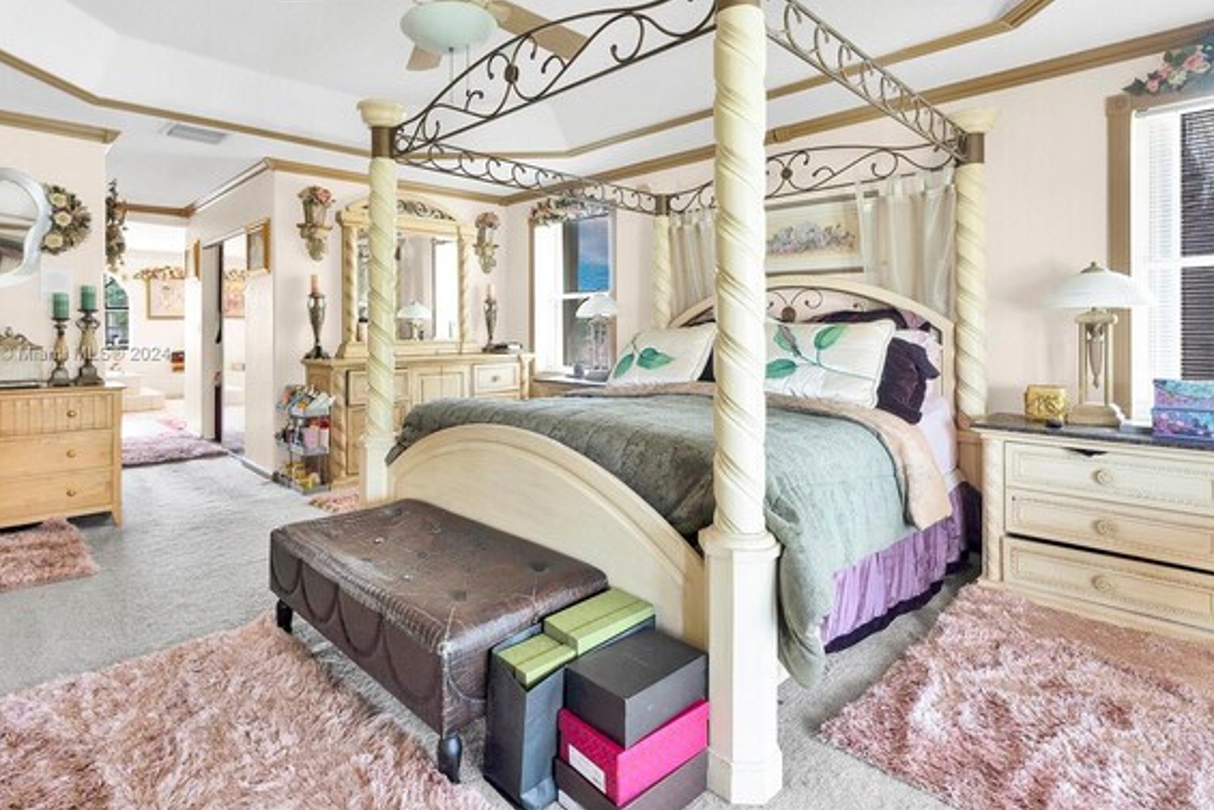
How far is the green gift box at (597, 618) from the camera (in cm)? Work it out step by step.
Endpoints: (555, 641), (641, 599)
Real size ≈ 25.1 cm
Size in pixels = √((641 - 555)² + (641 - 599)²) = 96 px
Focal length ≈ 640 px
Distance from the camera = focal length × real size / size in pixels = 640 × 25.1 / 96 = 167.3 cm
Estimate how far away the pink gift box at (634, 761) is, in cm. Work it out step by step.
Endpoints: (558, 756), (706, 748)
Real size ≈ 33.5 cm
Size in pixels = √((706 - 558)² + (756 - 748)²) = 148 px
Distance from the camera = focal length × real size / size in pixels = 640 × 33.5 / 148 = 144.9 cm
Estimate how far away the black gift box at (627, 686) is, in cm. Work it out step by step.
Endpoints: (579, 718), (694, 646)
Real size ≈ 31.4 cm
Size in pixels = √((694 - 579)² + (718 - 646)²) = 136 px
Distance from the camera = focal length × real size / size in pixels = 640 × 31.4 / 136 = 147.8 cm
